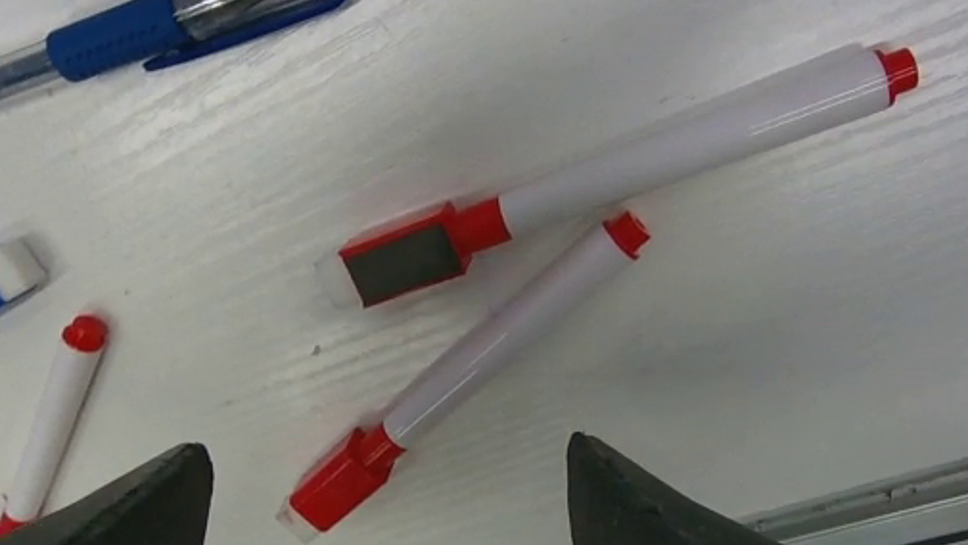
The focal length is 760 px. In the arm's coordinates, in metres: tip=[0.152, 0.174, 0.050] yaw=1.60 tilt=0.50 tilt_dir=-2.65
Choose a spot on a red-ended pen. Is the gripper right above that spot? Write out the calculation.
Red-ended pen: pixel (357, 467)
Spot straight below the gripper: (420, 396)
Error right in the picture ≈ -0.014 m
Error up in the picture ≈ -0.017 m
Picture right, in the arm's axes = (cos(yaw), sin(yaw)) = (cos(1.60), sin(1.60)) = (-0.029, 1.000)
Picture up, in the arm's axes = (-sin(yaw), cos(yaw)) = (-1.000, -0.029)
Move = error right · picture right + error up · picture up = -0.014 · (-0.029, 1.000) + (-0.017) · (-1.000, -0.029) = (0.017, -0.014) m
Goal = tip + move = (0.152, 0.174) + (0.017, -0.014) = (0.169, 0.160) m
Length of the move = √(0.017² + (-0.014)²) = 0.022 m
Lined up (within 0.02 m)? 0.022 ≥ 0.02, so no
